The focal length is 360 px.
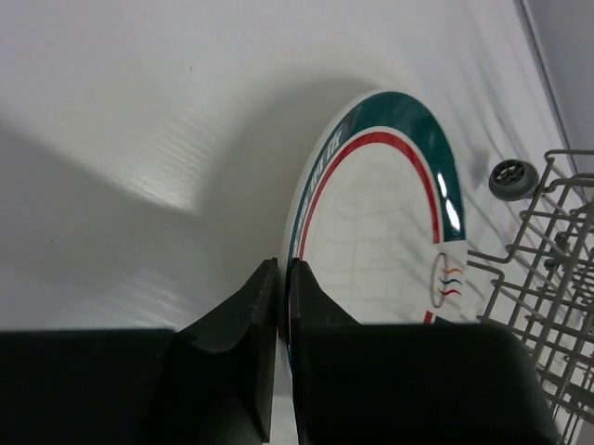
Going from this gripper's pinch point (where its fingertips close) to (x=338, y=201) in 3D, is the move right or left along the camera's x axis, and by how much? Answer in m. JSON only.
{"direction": "right", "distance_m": 0.027}

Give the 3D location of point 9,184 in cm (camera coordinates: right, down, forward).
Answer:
(-9.6, -1.3, 11.9)

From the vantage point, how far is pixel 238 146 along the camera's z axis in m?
0.167

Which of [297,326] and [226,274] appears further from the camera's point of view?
[226,274]

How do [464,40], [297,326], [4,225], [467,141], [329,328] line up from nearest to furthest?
[329,328] → [297,326] → [4,225] → [464,40] → [467,141]

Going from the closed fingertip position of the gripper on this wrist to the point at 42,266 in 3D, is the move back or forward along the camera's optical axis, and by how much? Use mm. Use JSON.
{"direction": "back", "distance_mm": 22}

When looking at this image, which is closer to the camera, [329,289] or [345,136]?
[345,136]

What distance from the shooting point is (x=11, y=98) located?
116 mm

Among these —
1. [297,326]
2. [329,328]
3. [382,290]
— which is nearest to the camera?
[329,328]

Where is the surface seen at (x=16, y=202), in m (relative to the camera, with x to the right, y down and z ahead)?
(-0.095, -0.007, 0.120)

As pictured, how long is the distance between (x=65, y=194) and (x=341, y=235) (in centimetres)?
13.3

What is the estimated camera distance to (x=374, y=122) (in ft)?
0.635

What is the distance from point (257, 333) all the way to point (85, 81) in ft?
0.364

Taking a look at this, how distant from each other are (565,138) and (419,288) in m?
0.311

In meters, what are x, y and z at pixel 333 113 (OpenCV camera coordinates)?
(0.018, -0.060, 0.198)

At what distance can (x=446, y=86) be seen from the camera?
25.9 cm

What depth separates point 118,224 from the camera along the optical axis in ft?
0.462

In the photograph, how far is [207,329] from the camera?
0.077 m

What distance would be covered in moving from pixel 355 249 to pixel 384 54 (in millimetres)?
118

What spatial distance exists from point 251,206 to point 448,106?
0.175 metres

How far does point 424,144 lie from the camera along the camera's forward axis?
226 mm

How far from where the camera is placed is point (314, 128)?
0.191 metres

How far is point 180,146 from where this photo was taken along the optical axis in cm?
15.0

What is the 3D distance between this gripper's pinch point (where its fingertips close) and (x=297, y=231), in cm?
2.4

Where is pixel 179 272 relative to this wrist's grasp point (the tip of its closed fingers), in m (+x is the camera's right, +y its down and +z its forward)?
(-0.046, 0.003, 0.010)

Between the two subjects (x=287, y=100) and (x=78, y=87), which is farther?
(x=287, y=100)

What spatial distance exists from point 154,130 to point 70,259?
5.8 centimetres
